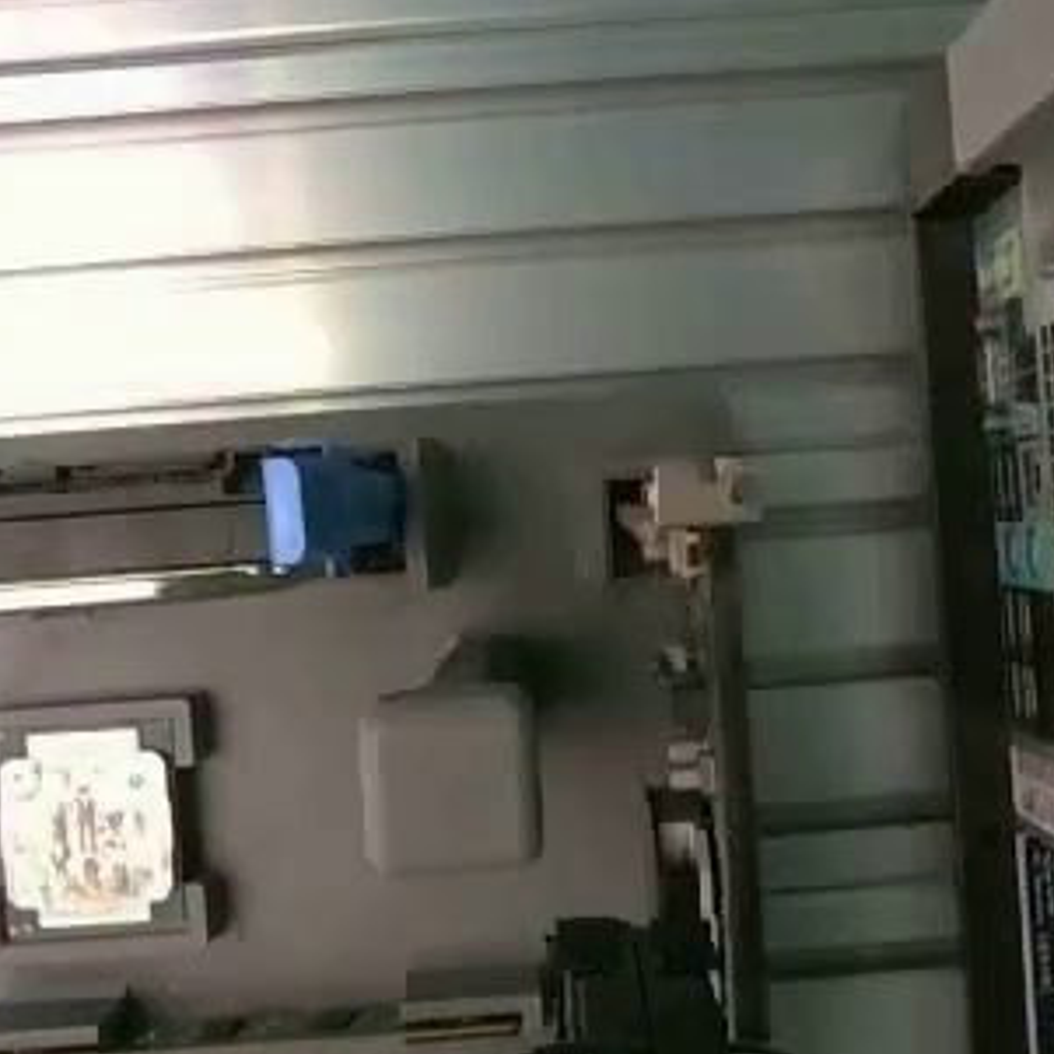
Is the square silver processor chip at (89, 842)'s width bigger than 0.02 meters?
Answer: yes
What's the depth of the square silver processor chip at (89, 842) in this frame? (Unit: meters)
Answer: About 0.346 meters from the camera.
